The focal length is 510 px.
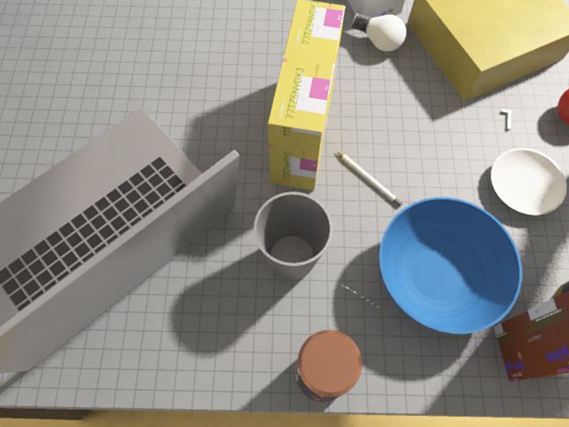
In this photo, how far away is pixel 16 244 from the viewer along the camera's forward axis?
26.93 inches

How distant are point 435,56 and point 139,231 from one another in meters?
0.567

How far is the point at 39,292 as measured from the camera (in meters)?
0.658

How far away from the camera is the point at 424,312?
646mm

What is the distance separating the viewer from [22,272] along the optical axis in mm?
668

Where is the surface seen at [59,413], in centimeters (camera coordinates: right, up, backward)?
(-51.0, -45.2, -117.1)

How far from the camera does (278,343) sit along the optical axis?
0.646m

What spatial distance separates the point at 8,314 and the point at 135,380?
18.4 centimetres

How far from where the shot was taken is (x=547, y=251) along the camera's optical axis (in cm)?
69.3

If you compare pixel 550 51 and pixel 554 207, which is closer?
pixel 554 207

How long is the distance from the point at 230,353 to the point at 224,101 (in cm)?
37.7

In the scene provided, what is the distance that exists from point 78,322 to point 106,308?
5.0 cm

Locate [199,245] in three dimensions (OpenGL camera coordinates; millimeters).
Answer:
(-115, -44, -696)

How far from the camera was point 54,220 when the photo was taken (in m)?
0.697

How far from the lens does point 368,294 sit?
67.1cm
